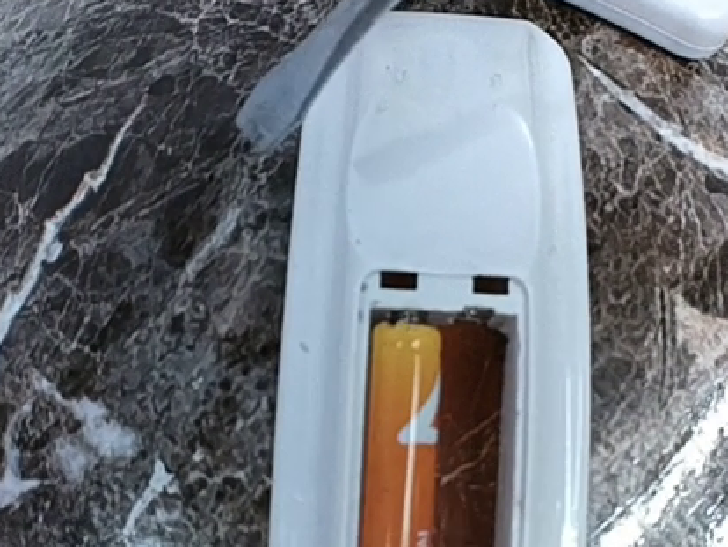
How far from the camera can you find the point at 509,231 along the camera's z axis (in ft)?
0.297

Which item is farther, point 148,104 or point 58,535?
point 148,104

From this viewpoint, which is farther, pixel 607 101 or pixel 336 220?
pixel 607 101

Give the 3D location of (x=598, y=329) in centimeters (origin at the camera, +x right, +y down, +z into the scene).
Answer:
(4.3, 1.0, 10.5)

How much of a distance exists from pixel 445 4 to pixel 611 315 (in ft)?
0.252

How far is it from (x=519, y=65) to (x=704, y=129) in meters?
0.050

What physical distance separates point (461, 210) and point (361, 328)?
0.024m

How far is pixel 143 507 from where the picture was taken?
0.099 metres

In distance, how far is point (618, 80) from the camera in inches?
4.73

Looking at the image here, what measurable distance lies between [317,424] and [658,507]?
65mm

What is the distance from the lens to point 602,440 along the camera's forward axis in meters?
0.099

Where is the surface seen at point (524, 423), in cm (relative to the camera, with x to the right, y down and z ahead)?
(2.3, 2.1, 8.3)

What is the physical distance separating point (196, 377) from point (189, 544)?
0.030 m

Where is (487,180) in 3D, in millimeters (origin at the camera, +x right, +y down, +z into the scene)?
(19, -15, 93)

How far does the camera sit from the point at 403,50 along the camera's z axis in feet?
0.338

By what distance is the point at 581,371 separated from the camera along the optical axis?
3.34 inches

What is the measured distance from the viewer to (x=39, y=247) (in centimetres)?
11.5

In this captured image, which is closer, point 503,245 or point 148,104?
point 503,245

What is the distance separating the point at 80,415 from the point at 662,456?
0.109 meters

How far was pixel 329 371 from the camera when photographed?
3.35 inches

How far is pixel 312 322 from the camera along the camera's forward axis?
0.289 ft
